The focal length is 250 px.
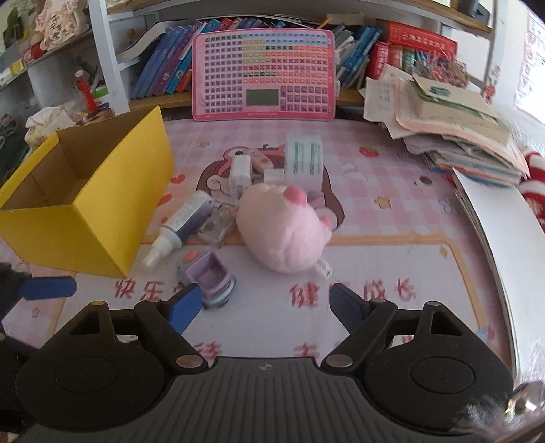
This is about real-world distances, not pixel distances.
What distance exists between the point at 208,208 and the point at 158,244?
78 mm

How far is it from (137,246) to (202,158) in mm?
203

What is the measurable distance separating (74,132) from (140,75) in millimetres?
363

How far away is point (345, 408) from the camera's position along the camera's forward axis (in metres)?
0.040

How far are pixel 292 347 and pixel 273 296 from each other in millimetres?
56

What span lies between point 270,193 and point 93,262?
21.4cm

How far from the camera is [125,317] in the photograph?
3.17 inches

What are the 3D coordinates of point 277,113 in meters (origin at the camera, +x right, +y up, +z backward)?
(0.028, 0.244, -0.514)

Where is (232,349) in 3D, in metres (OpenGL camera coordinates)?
(-0.029, -0.111, -0.211)

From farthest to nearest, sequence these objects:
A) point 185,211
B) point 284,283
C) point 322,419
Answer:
point 185,211 → point 284,283 → point 322,419

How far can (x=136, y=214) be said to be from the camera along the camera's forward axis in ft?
0.943

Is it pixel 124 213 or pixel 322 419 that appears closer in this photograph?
pixel 322 419

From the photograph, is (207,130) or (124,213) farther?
(207,130)

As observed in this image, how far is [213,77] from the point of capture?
48.7 centimetres

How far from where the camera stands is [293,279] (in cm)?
25.9

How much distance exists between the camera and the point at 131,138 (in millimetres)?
261

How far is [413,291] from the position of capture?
23.8cm

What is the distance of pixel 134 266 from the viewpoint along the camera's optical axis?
0.899 ft

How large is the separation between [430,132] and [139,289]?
0.477 metres

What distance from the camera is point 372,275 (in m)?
0.256

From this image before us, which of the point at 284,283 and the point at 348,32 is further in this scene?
the point at 348,32

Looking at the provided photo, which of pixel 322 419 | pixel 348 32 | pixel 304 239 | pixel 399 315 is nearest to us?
pixel 322 419

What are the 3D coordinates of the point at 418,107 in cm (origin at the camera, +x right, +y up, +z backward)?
(27.1, 21.0, -35.3)
